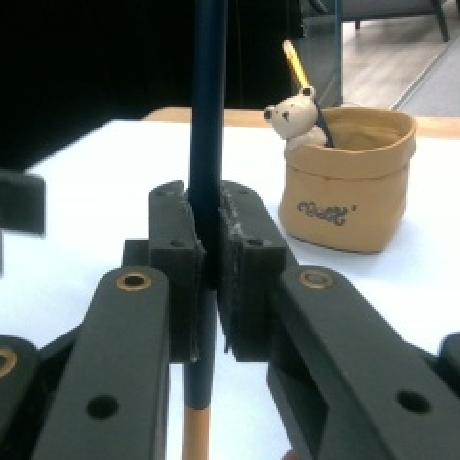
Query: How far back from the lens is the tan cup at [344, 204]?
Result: Looks like 258 mm.
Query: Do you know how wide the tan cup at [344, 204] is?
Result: I'd say 74 mm.
